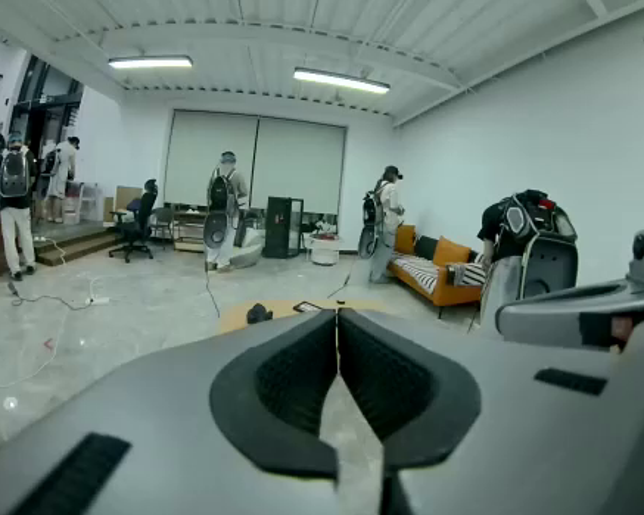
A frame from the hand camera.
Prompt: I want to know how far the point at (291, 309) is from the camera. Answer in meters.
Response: 1.300 meters.

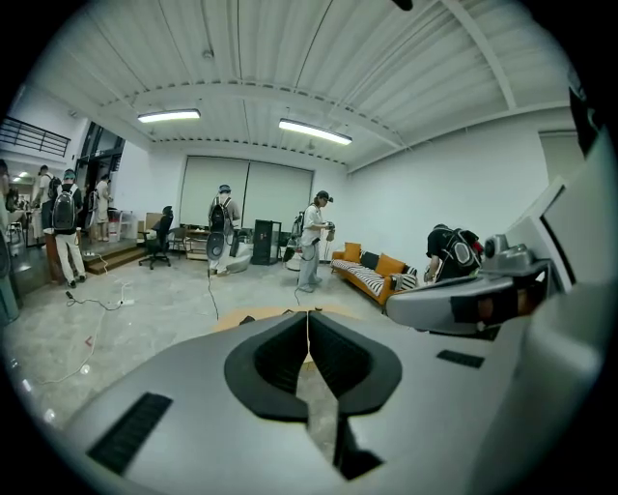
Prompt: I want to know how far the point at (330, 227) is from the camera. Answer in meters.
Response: 2.116 meters.

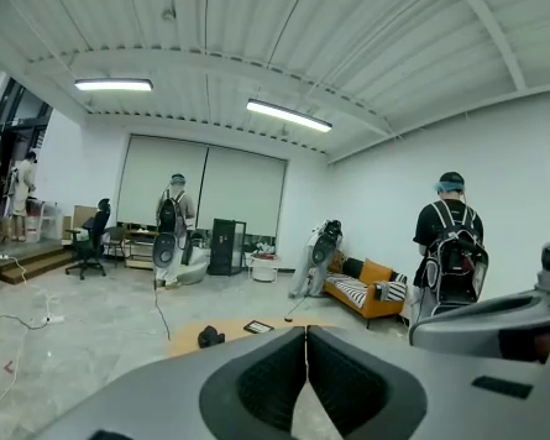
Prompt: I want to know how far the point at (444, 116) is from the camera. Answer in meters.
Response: 1.566 meters.

